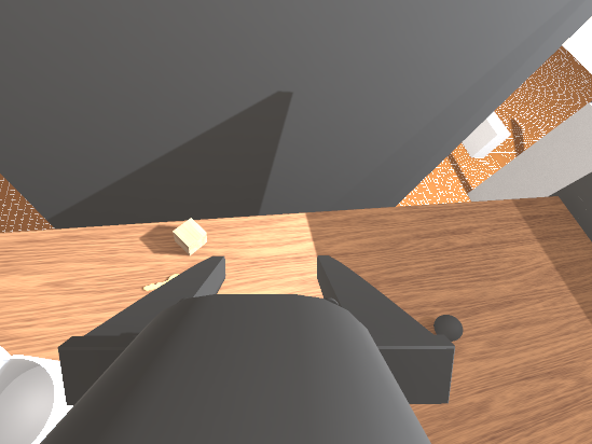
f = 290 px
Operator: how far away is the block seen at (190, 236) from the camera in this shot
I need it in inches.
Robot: about 16.0 in
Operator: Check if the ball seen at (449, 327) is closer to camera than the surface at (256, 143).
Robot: yes
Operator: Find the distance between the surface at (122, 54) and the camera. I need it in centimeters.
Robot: about 50.9 cm
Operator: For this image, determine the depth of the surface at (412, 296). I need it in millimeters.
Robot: about 490 mm
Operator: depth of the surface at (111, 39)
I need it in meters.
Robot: about 0.484 m
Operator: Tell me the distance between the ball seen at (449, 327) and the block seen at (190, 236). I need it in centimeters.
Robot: about 40.6 cm
